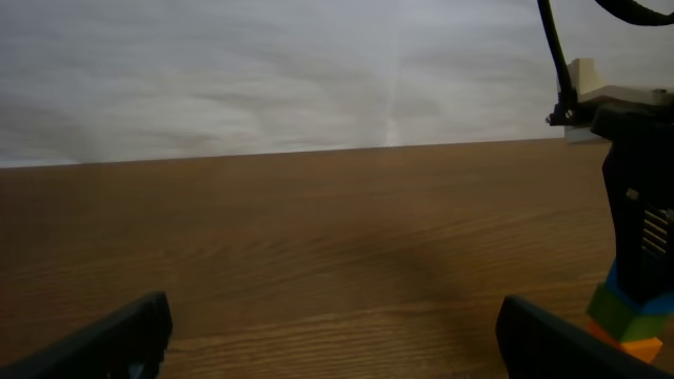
What's the straight-line gap from fingertip to the green cube at (628, 325) in cm?
Approx. 22.7 cm.

